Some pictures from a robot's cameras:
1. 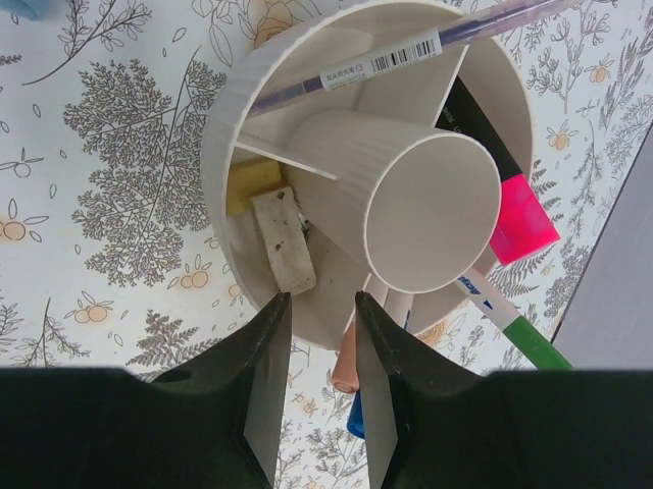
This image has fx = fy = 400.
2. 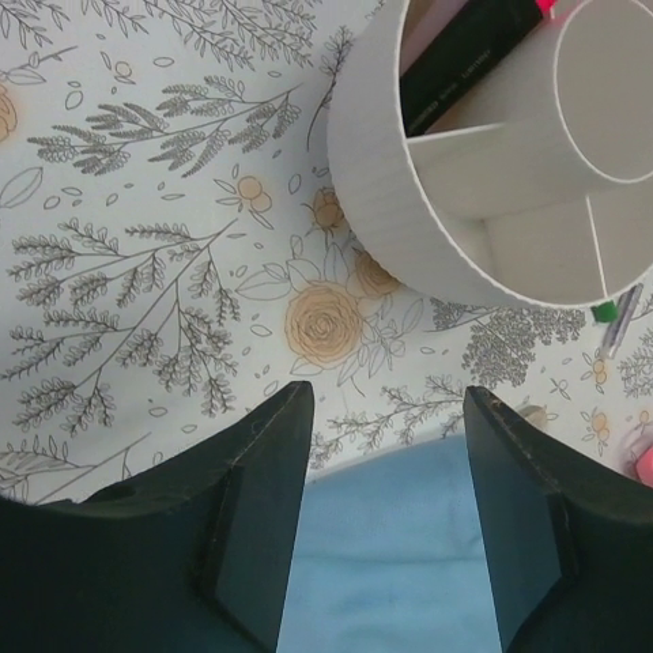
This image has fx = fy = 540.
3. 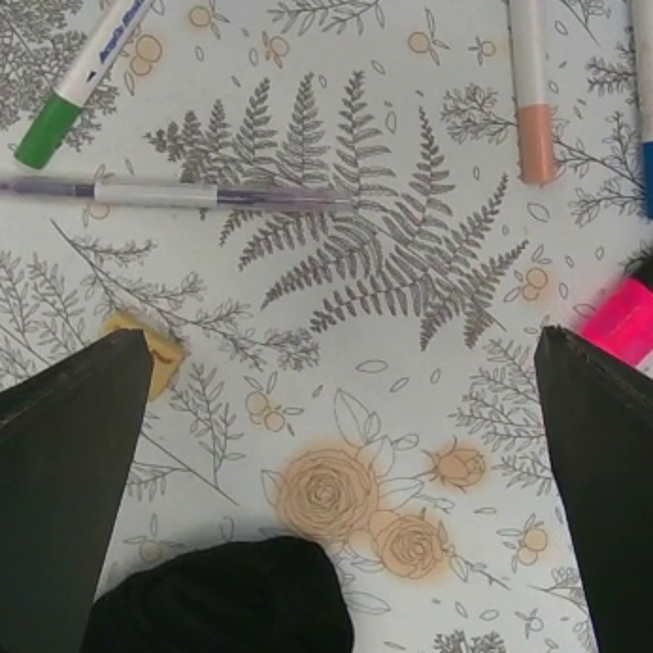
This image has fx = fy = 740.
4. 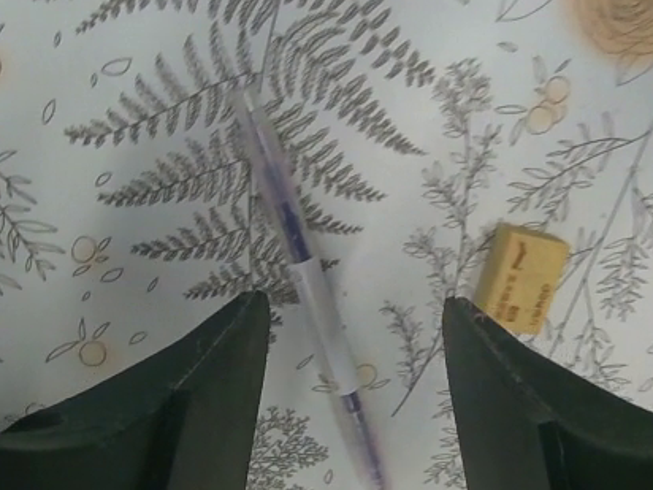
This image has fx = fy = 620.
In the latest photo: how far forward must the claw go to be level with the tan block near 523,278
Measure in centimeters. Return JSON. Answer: {"answer_cm": 3.3}
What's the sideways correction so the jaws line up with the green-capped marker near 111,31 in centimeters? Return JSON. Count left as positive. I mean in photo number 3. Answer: {"left_cm": 9.0}
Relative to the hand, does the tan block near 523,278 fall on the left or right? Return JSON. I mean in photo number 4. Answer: {"answer": "right"}
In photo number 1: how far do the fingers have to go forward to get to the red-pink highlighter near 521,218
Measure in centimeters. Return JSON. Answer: {"answer_cm": 3.7}
